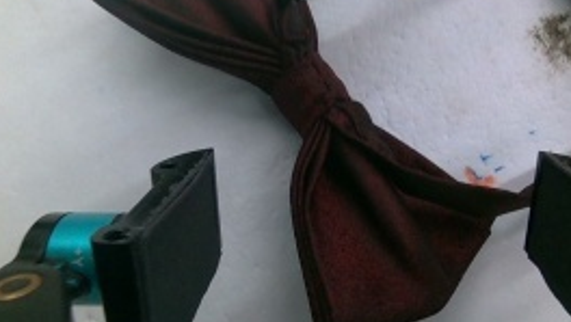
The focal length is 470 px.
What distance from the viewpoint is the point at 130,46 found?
0.145 metres

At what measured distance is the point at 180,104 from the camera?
14.0 cm

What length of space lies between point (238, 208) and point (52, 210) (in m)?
0.052

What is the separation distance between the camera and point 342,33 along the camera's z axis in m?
0.141

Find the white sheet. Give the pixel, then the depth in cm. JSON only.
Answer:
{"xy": [33, 61], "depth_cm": 14.6}

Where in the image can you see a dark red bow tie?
(325, 167)

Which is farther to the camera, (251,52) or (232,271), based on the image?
(232,271)

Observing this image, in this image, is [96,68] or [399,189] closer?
[399,189]

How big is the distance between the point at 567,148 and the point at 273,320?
0.320 ft

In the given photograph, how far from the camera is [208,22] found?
106mm

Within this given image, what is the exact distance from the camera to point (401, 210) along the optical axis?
3.67 inches

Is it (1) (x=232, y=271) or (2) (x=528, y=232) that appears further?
(1) (x=232, y=271)

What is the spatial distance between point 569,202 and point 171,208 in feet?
0.233

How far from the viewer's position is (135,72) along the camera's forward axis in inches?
5.63

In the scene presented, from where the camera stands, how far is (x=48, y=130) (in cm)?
14.1

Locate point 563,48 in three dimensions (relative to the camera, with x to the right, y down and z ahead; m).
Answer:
(0.085, -0.034, 0.135)

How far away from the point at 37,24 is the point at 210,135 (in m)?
0.064

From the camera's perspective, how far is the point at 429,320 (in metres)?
0.124

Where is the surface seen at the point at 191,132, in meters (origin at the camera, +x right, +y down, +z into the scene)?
(-0.027, -0.008, 0.138)
